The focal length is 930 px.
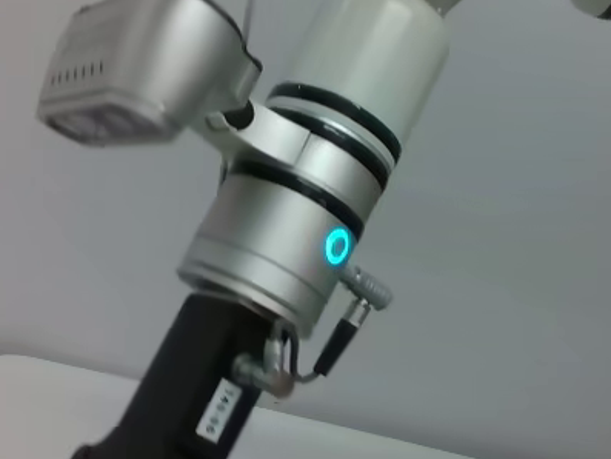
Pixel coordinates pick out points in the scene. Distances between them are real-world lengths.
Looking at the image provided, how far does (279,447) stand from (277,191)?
15.94 inches

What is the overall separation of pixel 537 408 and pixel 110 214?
0.408 meters

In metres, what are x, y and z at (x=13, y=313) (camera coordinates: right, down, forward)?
(-0.268, 0.077, 0.856)

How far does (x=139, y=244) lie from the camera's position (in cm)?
83.1

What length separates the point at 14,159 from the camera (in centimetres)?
83.9

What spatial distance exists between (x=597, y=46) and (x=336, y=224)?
0.455 m

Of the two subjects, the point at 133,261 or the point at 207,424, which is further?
the point at 133,261

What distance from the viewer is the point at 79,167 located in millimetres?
831

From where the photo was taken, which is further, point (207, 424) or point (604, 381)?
point (604, 381)

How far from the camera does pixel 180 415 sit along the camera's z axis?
359 mm

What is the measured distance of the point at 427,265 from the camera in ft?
2.618

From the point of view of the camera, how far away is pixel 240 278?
14.57 inches

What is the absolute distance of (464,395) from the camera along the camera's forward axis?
0.806 m

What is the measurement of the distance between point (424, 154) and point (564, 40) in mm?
141

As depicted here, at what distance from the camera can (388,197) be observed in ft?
2.611

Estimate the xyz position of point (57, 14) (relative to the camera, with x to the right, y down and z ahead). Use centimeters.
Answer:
(-21.4, -18.5, 81.8)

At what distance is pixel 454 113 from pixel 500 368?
0.220 meters

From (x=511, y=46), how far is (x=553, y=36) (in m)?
0.033

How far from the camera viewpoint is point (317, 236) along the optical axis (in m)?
0.382

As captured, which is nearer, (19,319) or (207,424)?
(207,424)

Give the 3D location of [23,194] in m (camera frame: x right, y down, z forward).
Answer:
(-0.253, -0.031, 0.841)
